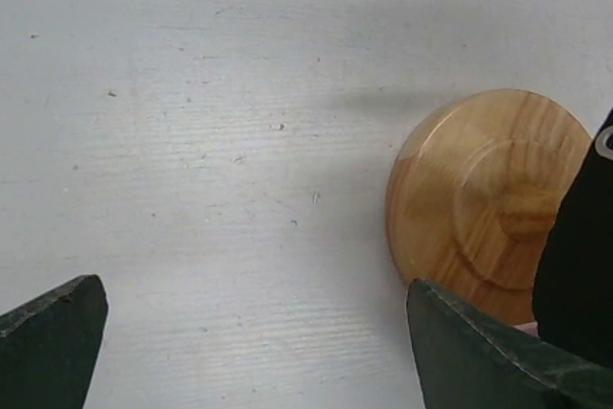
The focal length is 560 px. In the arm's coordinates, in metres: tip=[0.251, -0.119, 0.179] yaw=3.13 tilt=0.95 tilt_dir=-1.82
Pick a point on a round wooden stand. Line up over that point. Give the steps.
Round wooden stand: at (484, 173)
Spot straight below the gripper: (176, 266)
Error right in the image ≈ 0.175 m
Error up in the image ≈ 0.053 m
Image right, in the arm's axes = (cos(yaw), sin(yaw)) = (cos(3.13), sin(3.13)) = (-1.000, 0.012)
Image up, in the arm's axes = (-sin(yaw), cos(yaw)) = (-0.012, -1.000)
Move = error right * image right + error up * image up = 0.175 * (-1.000, 0.012) + 0.053 * (-0.012, -1.000) = (-0.176, -0.051) m
Target = tip + move = (0.251, -0.119) + (-0.176, -0.051) = (0.075, -0.170) m
Length of the move = sqrt((-0.176)^2 + (-0.051)^2) = 0.183 m
Lined up before the move (within 0.02 m)? 0.183 >= 0.02, so no
